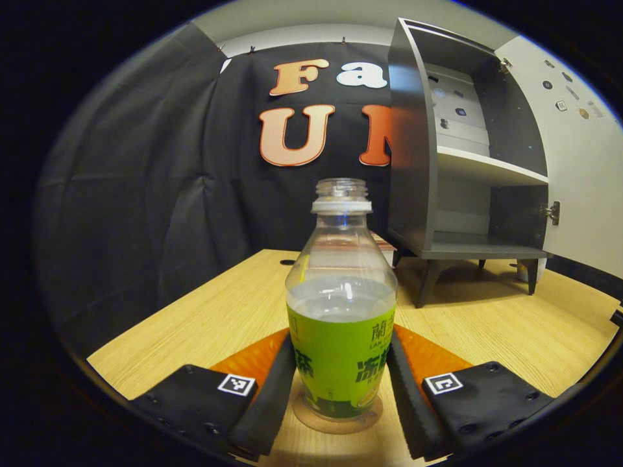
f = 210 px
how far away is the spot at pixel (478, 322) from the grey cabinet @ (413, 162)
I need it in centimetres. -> Straight-line distance, the grey cabinet @ (413, 162) to the spot at pixel (478, 322): 40.8 centimetres.
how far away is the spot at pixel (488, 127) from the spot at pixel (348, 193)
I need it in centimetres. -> Straight-line distance, the spot at pixel (348, 193) to the spot at pixel (488, 127): 80.1 centimetres.
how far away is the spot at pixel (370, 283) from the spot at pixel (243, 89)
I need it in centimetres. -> Straight-line distance, the spot at pixel (243, 89) to the spot at pixel (370, 283): 109.4 centimetres.
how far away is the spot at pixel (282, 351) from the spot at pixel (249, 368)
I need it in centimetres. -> Straight-line distance, the spot at pixel (249, 368) to the spot at pixel (282, 351): 2.7 centimetres.
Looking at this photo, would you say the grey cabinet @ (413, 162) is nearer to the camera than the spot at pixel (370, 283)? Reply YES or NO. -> NO
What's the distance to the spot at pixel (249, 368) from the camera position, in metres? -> The camera is separated from the spot at pixel (249, 368) by 0.087 metres.
